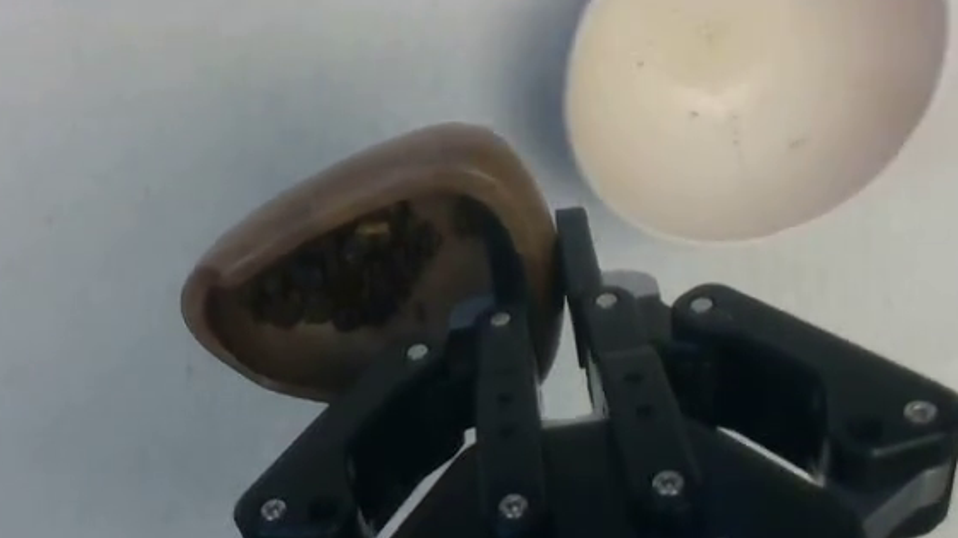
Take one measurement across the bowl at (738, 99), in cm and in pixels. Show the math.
True span: about 12.4 cm
Opposite edges: (566, 111), (924, 111)
Span in the image = 924 - 566 = 358 px
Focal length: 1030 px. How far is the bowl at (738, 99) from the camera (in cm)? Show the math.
Distance = focal length * true span / span in the image = 1030 * 12.4 / 358 = 35.7 cm
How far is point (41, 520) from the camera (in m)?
0.532
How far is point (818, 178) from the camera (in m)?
0.386
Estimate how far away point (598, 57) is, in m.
0.357
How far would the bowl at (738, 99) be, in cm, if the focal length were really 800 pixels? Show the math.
Distance = focal length * true span / span in the image = 800 * 12.4 / 358 = 27.7 cm
